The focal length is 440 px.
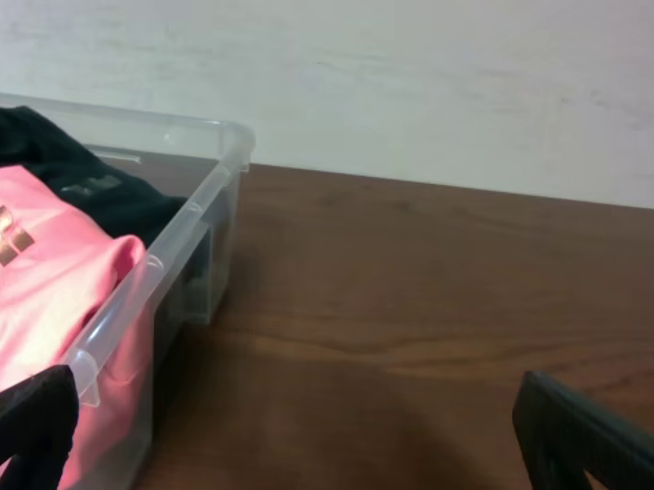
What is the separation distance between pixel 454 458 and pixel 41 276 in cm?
25.2

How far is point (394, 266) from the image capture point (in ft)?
1.47

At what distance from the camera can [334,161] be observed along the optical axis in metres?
0.61

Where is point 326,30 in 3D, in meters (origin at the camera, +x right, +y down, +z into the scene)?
(-0.001, -0.255, 0.523)

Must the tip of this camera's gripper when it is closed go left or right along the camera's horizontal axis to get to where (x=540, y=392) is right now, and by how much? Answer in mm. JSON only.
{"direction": "right", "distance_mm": 49}

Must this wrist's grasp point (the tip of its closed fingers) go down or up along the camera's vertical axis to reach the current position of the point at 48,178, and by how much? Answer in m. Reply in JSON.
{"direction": "up", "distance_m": 0.078}

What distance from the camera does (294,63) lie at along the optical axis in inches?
21.40

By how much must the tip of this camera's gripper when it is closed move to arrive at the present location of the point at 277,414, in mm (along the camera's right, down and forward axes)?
(-26, 76, 191)

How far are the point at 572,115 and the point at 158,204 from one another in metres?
0.52

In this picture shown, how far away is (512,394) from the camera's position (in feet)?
1.08

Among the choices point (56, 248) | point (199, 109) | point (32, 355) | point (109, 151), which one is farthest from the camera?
point (199, 109)

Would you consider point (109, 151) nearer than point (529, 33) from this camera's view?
Yes

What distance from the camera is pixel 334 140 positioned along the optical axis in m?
0.60

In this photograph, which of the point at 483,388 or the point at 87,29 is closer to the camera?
the point at 483,388

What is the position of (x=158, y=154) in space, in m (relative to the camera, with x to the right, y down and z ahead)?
(-0.136, -0.073, 0.347)

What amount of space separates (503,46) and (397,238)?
10.38 inches

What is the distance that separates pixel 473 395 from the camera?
32.3 cm

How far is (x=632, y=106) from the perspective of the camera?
0.56 meters

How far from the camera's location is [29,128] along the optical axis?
304 mm

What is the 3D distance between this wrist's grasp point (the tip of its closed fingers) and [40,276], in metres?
0.14

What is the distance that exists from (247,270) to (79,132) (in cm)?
18.3

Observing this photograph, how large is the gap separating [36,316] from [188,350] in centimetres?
16.9

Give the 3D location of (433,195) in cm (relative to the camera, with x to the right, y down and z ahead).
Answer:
(14.0, -6.6, 59.7)

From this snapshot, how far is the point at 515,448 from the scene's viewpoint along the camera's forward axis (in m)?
0.29

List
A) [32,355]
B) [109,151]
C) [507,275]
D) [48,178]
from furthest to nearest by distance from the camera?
1. [507,275]
2. [109,151]
3. [48,178]
4. [32,355]

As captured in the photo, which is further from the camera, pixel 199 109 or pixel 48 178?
pixel 199 109

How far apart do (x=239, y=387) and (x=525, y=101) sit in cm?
48.9
